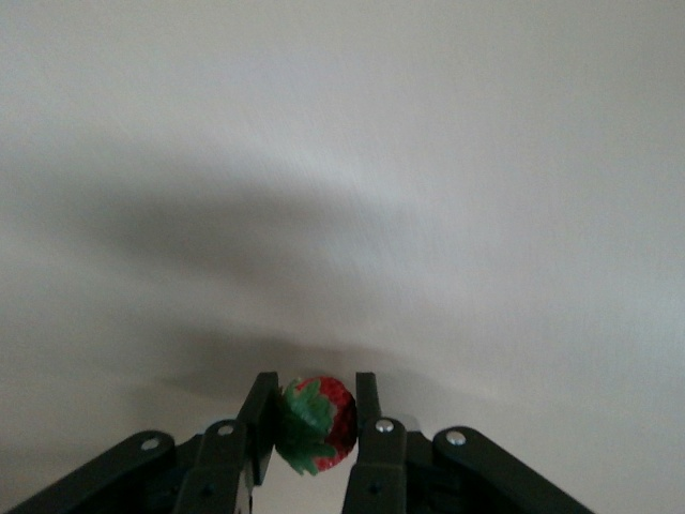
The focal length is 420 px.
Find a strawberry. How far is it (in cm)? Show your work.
Location: (315, 423)
Edges: (316, 376), (316, 473)
Apparent span = 473 − 376 = 97 px
Actual span ≈ 3.2 cm
Depth = focal length × actual span ÷ apparent span = 420 × 3.2 ÷ 97 = 13.9 cm
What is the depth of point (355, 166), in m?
0.173
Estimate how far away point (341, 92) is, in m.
0.169
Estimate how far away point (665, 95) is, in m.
0.187
